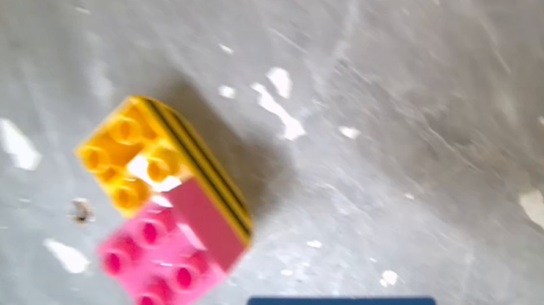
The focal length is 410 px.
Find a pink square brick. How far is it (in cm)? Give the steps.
Position in the image: (176, 248)
Edge pixels: (139, 211), (203, 294)
Size in pixels = sqrt((203 - 139)^2 + (294 - 211)^2) = 105 px
True size ≈ 3.2 cm
Distance from the camera = focal length * true size / size in pixels = 410 * 3.2 / 105 = 12.5 cm
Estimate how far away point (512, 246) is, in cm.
15.2
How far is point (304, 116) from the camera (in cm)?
15.6
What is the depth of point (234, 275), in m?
0.172
